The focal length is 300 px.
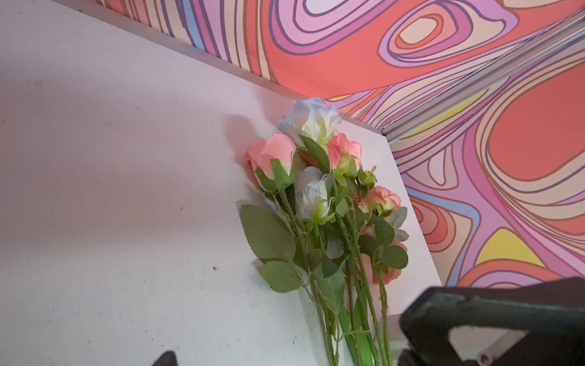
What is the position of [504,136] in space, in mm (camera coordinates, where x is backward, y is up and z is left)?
(-640, 89, -439)

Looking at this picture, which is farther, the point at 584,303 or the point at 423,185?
the point at 423,185

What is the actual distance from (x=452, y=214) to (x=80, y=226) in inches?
27.66

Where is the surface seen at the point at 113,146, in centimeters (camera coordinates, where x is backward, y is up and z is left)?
(-23.7, 2.6, 14.1)

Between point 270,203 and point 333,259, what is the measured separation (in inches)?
4.02

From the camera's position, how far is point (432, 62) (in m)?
0.588

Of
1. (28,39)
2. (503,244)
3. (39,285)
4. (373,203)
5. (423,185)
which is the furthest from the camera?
(423,185)

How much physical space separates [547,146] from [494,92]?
0.144 m

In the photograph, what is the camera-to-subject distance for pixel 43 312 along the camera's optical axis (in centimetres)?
16.7

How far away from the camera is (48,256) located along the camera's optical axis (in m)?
0.179

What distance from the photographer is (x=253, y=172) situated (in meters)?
0.333

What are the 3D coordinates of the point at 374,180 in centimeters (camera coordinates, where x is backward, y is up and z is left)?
(-45.7, 0.3, -12.2)

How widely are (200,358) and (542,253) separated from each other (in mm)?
658

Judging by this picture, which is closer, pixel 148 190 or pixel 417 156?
pixel 148 190

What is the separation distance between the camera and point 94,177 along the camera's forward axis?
0.218 meters

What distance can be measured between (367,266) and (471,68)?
1.606 ft

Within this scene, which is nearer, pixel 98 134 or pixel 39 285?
pixel 39 285

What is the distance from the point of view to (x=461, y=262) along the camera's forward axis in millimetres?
668

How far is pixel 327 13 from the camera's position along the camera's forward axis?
0.412 m

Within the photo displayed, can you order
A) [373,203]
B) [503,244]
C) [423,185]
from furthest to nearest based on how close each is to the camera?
[423,185] → [503,244] → [373,203]

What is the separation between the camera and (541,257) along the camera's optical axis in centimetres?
58.4

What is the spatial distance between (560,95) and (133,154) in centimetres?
73.5

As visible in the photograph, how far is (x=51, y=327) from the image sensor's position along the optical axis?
0.167 metres
